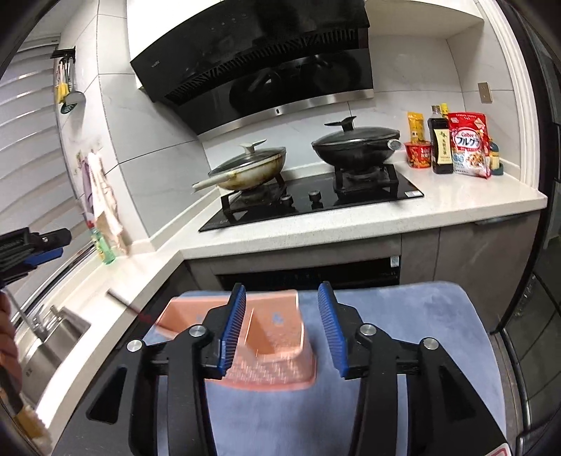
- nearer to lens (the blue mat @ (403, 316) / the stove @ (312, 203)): The blue mat
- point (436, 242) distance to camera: 49 centimetres
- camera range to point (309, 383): 26 centimetres
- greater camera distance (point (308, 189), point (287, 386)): Point (308, 189)
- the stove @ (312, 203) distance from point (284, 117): 54 centimetres
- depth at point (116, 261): 77 centimetres
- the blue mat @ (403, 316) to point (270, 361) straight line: 24 centimetres
